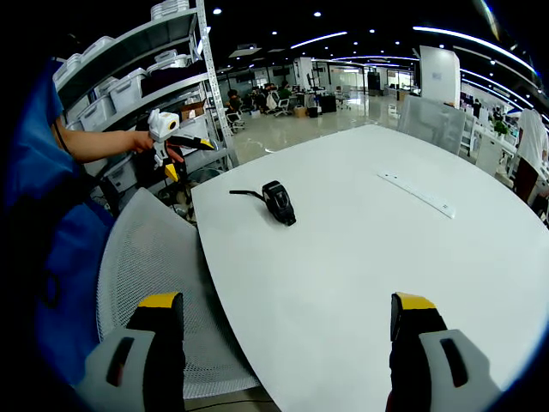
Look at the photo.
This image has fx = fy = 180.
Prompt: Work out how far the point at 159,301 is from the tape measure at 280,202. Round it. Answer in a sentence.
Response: From the point at 159,301 to the tape measure at 280,202 it is 36 cm.

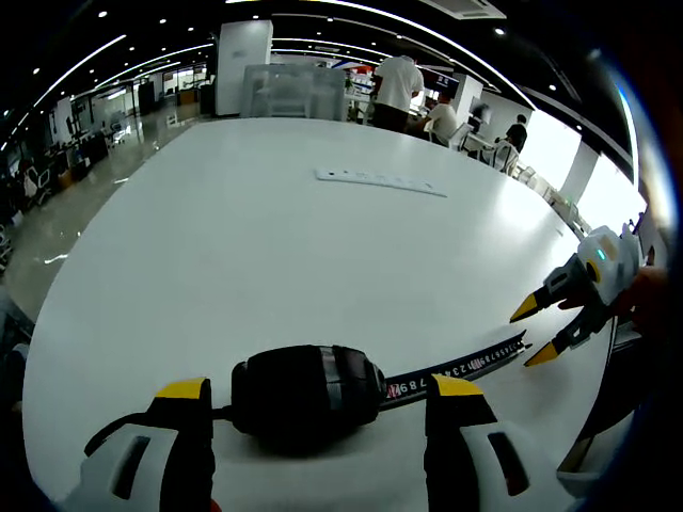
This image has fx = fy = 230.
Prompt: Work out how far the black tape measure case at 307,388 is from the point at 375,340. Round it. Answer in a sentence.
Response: From the black tape measure case at 307,388 to the point at 375,340 it is 12 cm.

